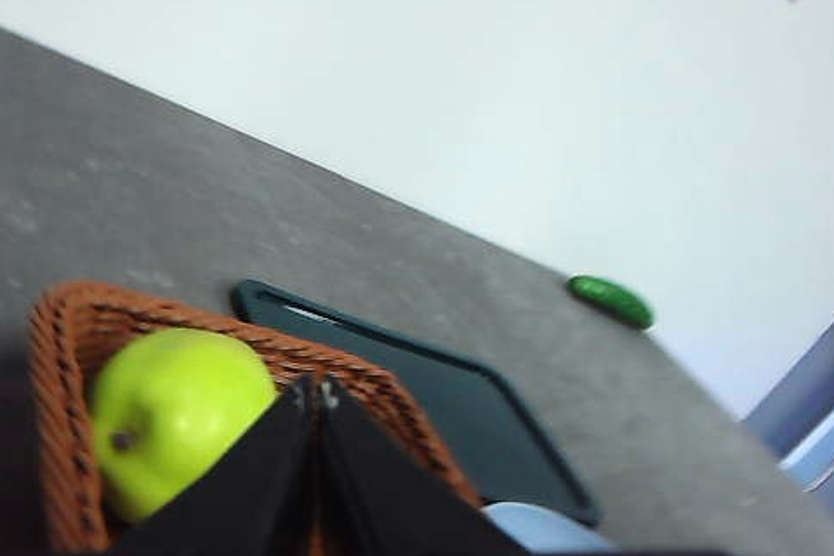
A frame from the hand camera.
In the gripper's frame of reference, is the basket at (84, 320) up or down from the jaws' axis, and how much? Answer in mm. 63 mm down
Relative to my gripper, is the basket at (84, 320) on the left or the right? Left
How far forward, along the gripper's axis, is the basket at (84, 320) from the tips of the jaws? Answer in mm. Around 160 mm
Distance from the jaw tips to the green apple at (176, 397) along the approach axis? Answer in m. Around 0.112 m
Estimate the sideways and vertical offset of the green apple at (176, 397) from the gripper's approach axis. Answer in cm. 4.6 cm to the left; 6.8 cm down
